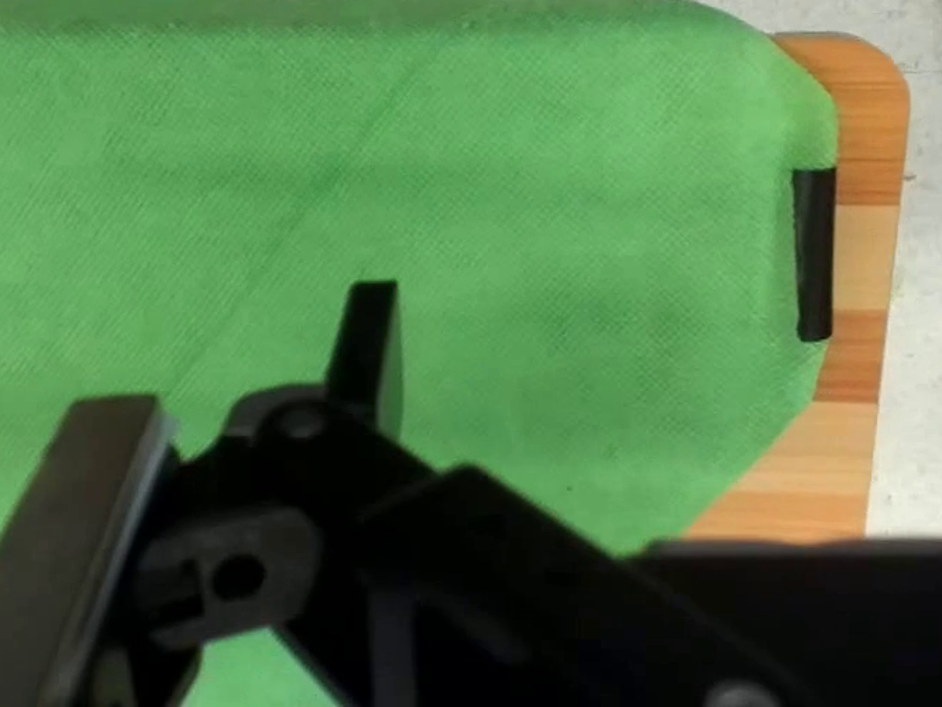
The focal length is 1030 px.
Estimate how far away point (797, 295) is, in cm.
31.4
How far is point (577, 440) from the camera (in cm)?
33.8
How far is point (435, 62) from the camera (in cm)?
30.4
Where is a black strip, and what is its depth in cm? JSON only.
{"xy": [812, 256], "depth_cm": 30.8}
